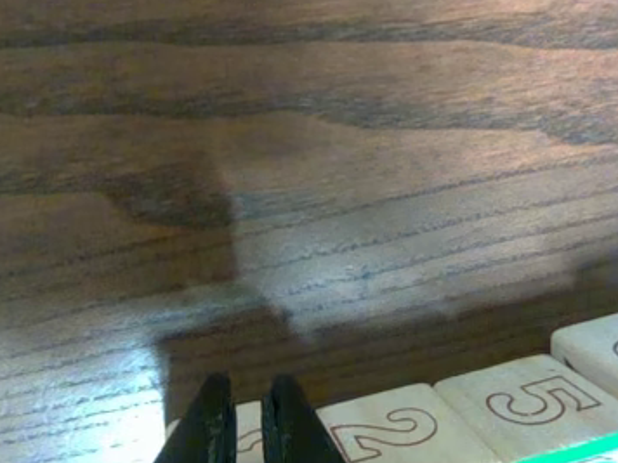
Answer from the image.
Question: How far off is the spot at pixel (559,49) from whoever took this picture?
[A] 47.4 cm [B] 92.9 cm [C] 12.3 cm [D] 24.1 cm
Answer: C

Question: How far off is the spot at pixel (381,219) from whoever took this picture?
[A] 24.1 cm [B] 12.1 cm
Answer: B

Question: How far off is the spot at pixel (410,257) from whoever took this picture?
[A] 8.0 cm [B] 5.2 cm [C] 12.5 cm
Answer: C

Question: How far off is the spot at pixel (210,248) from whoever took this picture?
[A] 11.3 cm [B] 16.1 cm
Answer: A

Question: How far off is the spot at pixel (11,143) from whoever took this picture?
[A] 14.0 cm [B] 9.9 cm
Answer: B

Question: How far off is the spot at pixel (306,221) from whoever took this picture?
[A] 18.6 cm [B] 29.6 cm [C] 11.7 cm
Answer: C

